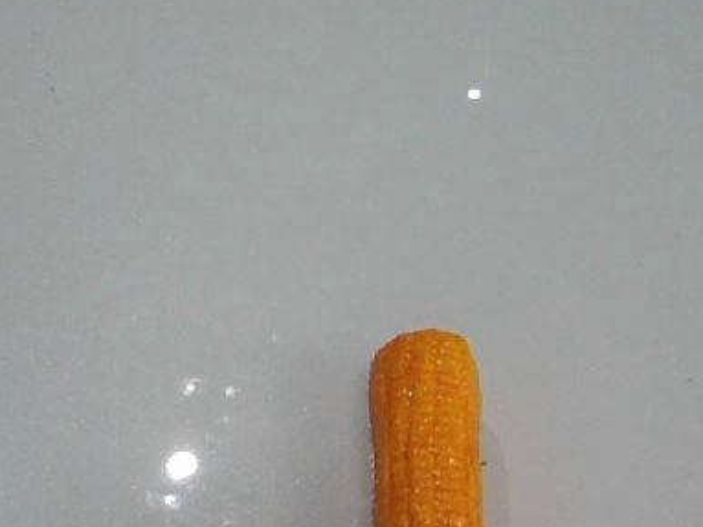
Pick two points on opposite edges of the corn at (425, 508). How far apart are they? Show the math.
True size ≈ 3.8 cm
Edge pixels: (375, 509), (481, 507)
Size in pixels = √((481 - 375)² + (509 - 507)²) = 106 px
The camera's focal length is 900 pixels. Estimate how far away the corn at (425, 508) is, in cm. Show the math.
Distance = focal length × true size / size in pixels = 900 × 3.8 / 106 = 32.3 cm
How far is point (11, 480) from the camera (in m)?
0.367
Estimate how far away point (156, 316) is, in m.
0.416
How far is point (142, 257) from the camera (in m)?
0.438
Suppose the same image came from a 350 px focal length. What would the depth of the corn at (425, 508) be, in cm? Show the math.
Distance = focal length × true size / size in pixels = 350 × 3.8 / 106 = 12.5 cm
